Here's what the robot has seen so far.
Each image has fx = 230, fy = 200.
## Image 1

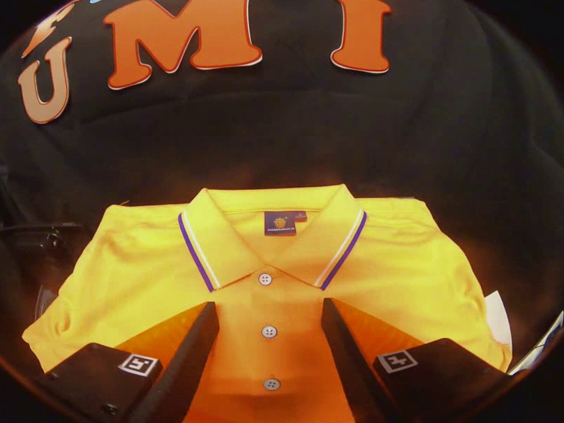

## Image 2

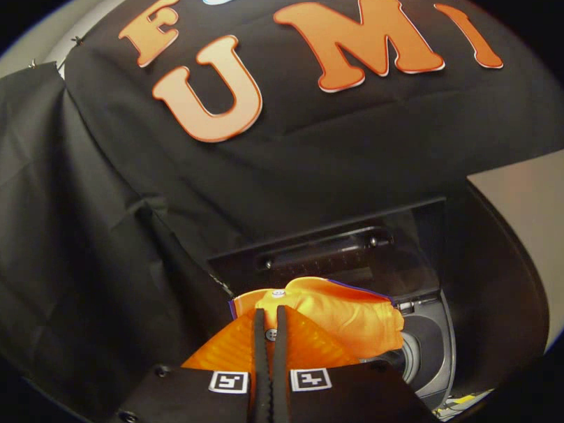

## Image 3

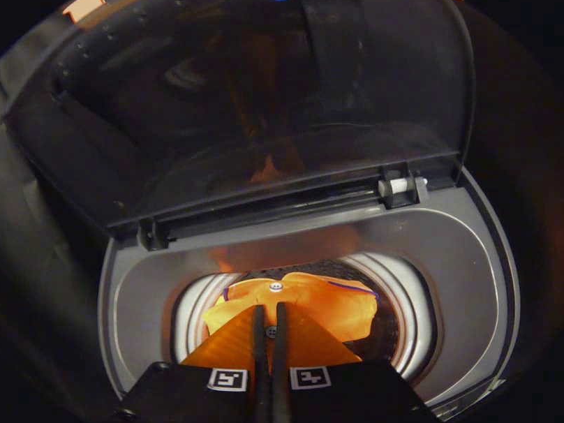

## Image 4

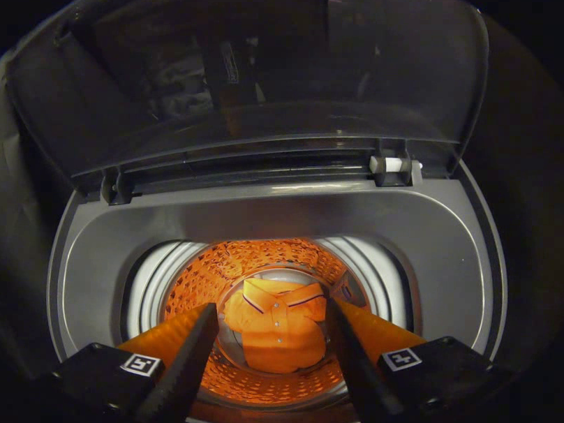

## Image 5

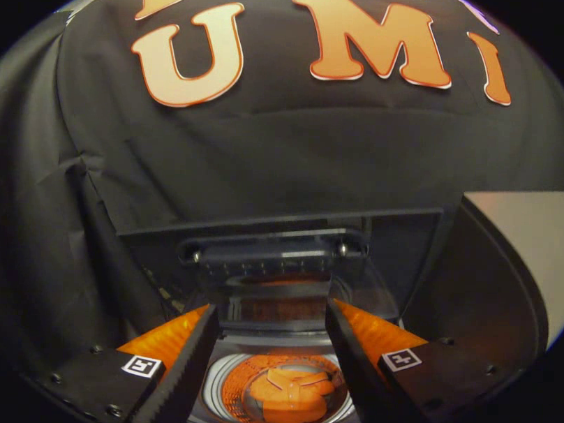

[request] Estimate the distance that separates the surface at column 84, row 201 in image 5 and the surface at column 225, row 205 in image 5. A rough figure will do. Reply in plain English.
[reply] My estimate is 470 mm.
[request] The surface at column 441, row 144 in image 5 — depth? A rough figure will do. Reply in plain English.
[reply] 487 mm or so.
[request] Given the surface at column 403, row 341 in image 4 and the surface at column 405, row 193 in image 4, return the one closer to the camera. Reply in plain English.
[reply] the surface at column 403, row 341 in image 4
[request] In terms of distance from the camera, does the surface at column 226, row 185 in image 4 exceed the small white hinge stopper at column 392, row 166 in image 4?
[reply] yes
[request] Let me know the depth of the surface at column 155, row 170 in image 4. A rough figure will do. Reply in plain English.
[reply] 163 mm.
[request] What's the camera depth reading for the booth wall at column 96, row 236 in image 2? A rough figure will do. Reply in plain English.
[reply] 561 mm or so.
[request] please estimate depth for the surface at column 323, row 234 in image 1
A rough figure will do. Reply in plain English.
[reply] Somewhere near 206 mm.
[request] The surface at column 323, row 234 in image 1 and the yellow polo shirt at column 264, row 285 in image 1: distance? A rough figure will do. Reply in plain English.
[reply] Approximately 75 mm.
